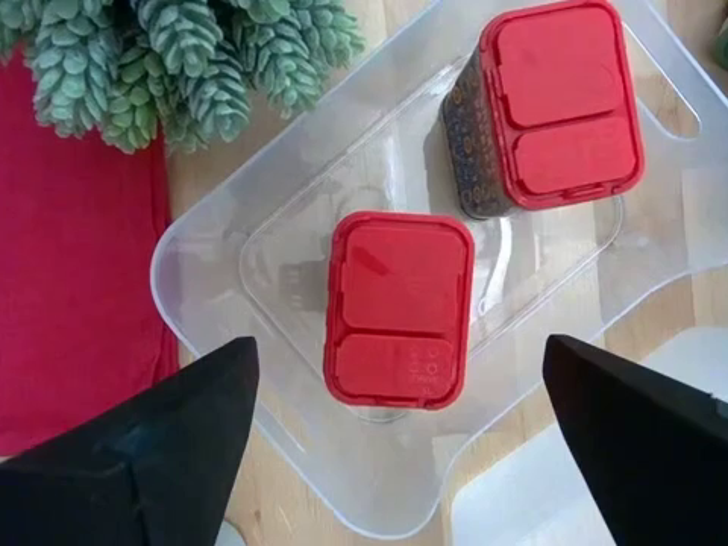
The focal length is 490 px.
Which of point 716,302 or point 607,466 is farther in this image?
point 716,302

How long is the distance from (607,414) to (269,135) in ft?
0.685

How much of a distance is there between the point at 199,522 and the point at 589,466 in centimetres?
6.9

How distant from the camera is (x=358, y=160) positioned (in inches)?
9.83

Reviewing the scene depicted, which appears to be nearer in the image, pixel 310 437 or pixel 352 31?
pixel 352 31

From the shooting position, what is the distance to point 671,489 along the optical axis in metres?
0.070

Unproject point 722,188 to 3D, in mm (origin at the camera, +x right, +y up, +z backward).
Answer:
(188, 44, -257)

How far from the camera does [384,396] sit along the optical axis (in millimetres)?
171

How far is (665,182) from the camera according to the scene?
0.255 meters

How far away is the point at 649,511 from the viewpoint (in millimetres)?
75

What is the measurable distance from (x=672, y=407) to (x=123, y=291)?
23.6cm

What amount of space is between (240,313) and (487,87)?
0.527 ft

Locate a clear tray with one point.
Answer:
(722, 199)

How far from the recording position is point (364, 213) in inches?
6.53

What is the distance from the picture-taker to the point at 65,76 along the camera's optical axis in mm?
130

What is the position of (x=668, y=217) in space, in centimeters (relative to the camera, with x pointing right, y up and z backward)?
(15.9, 2.9, -25.6)

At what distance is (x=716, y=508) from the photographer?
63 millimetres
